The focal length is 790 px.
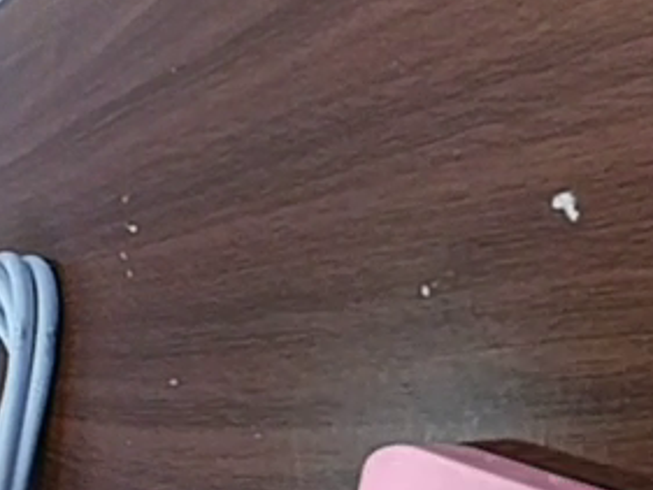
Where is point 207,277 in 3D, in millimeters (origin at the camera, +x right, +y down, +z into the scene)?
(-30, 8, 197)

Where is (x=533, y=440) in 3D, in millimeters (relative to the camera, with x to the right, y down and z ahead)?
(35, 33, 127)

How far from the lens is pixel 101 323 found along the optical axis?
9.15 inches

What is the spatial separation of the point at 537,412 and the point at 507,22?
75 millimetres

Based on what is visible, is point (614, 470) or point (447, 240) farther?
point (447, 240)

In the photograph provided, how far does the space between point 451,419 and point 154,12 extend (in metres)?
0.171

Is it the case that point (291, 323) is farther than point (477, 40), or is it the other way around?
point (291, 323)

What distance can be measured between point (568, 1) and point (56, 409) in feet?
0.644

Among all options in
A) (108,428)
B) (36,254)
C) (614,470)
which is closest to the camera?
(614,470)

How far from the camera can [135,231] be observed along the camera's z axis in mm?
227

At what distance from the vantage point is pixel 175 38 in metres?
0.233

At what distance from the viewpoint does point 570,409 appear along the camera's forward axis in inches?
4.85

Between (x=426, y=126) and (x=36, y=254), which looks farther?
(x=36, y=254)

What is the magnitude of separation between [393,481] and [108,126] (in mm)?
170

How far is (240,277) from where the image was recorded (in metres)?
0.189

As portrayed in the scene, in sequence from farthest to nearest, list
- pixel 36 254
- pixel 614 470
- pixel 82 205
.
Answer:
pixel 36 254
pixel 82 205
pixel 614 470

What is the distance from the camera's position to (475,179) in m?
0.146

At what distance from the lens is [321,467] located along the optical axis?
15.9 centimetres

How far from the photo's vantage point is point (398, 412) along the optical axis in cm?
14.8

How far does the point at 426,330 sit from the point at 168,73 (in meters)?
0.128

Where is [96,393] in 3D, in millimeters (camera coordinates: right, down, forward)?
(-70, 43, 229)

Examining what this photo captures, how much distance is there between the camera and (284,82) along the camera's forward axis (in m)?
0.191

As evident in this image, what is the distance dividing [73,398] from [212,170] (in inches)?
3.52
